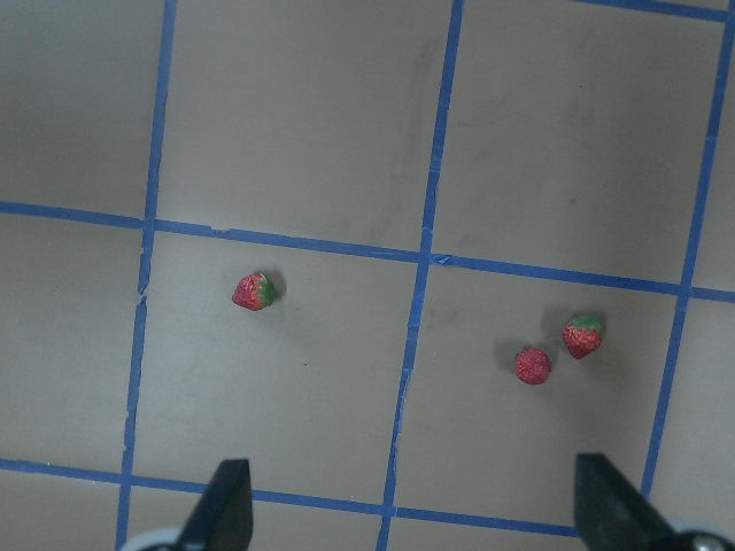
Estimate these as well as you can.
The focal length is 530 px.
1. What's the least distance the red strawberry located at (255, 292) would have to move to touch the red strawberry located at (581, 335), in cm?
25.0
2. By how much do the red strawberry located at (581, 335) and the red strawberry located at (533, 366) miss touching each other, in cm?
1.7
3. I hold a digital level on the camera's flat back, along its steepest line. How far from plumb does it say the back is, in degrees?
85
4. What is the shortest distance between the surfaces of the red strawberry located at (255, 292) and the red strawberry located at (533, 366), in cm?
21.6
